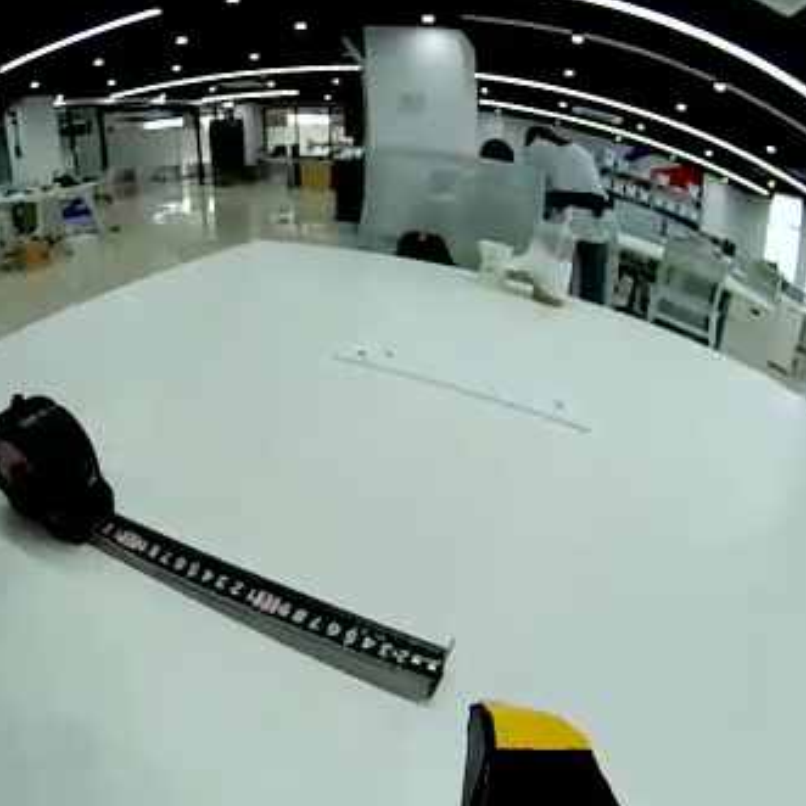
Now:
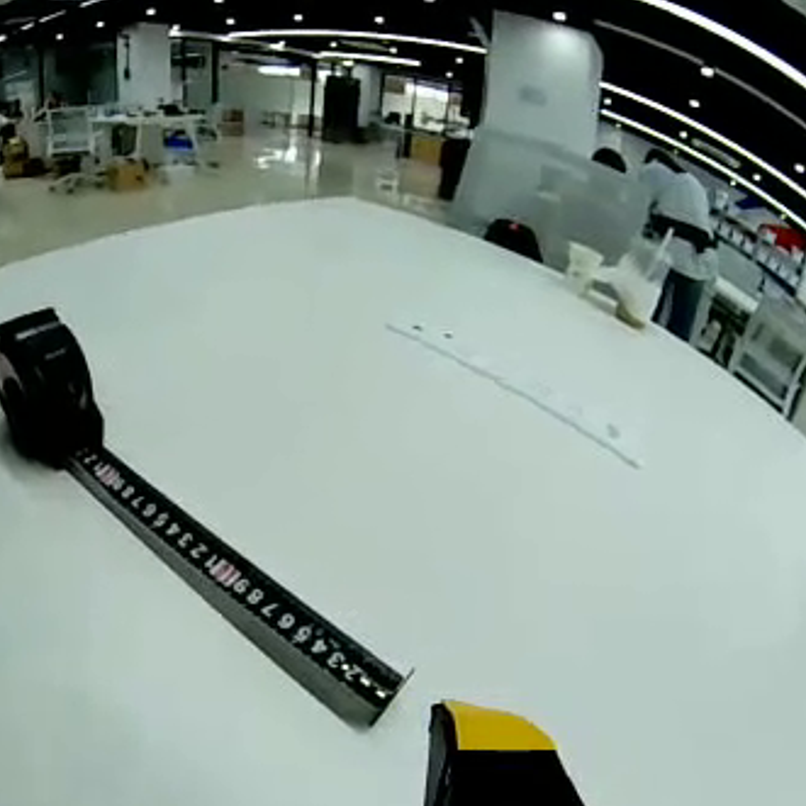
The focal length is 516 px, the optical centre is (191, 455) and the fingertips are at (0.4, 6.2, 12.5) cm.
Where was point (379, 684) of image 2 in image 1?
[430, 658]
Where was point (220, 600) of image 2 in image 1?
[268, 626]
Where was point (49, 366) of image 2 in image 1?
[54, 448]
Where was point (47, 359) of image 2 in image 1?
[51, 441]
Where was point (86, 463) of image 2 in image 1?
[105, 533]
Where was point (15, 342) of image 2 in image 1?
[19, 428]
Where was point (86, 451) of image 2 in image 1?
[102, 522]
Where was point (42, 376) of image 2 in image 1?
[53, 457]
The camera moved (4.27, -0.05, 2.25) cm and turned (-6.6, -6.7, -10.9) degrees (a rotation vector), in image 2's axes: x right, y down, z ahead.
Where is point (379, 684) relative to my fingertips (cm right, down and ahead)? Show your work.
Same point in image 1: (430, 658)
Lens distortion: too large to triangulate
Depth ≈ 19.7 cm
Right of the camera ≈ 8.1 cm
Down from the camera ≈ 9.9 cm
Offset = (right, down, depth) - fingertips = (8.1, 9.9, 19.7) - (0.4, 6.2, 12.5) = (7.7, 3.7, 7.2) cm
Between the fingers? no
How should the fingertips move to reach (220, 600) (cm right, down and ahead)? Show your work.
Same point in image 1: (268, 626)
Lens distortion: small
Without the rotation = (268, 626) rotated by (6.6, 6.7, 10.9) degrees = (299, 582)
Parallax in x = 299 - 220 = 79 px
Pixels from centre = 299 - 191 = 108 px
Depth = (focal length * move right - pixels from centre * move ahead) / parallax = (516 * 4.27 - 108 * 2.25) / 79 = (2203.32 - 243) / 79 = 1960.32 / 79 = 24.8 cm
Right of the camera ≈ 1.4 cm
Down from the camera ≈ 7.2 cm
Offset = (right, down, depth) - fingertips = (1.4, 7.2, 24.8) - (0.4, 6.2, 12.5) = (1.0, 1.0, 12.3) cm
Between the fingers? no
